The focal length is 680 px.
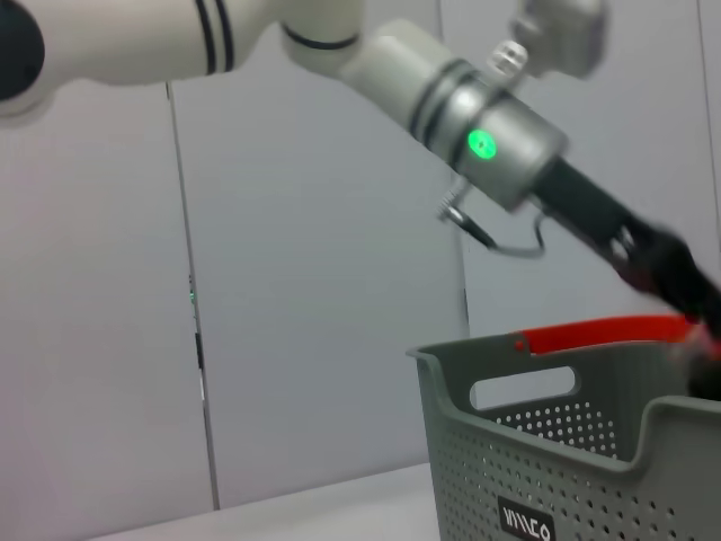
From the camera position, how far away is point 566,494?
1.216 feet

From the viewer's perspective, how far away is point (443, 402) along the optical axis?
0.49m

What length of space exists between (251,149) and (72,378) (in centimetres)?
33.7

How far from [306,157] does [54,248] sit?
313 mm

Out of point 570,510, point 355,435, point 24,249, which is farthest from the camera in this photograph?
point 355,435

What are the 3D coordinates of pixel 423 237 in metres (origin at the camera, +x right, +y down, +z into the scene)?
(0.076, -0.048, 0.924)

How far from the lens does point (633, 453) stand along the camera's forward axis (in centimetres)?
63.8

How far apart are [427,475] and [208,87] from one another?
0.55 metres

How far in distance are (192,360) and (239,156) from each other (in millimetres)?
254

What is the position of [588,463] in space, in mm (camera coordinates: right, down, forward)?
(111, 96, 345)

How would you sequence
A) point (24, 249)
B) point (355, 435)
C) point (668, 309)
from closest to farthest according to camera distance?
point (668, 309) < point (24, 249) < point (355, 435)

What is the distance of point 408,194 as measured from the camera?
0.92 m

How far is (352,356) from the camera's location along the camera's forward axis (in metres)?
0.89

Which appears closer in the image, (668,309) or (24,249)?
(668,309)

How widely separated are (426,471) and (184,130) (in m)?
0.52

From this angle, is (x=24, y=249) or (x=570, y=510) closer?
(x=570, y=510)

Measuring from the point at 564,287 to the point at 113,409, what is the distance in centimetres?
52.7

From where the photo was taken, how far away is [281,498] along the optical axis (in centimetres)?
82.1

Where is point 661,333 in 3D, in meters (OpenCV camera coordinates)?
(0.265, 0.055, 0.619)

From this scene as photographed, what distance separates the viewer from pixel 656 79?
0.62 m

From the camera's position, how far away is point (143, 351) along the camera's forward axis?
795mm

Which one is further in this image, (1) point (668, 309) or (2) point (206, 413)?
(2) point (206, 413)

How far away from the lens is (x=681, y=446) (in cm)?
29.5
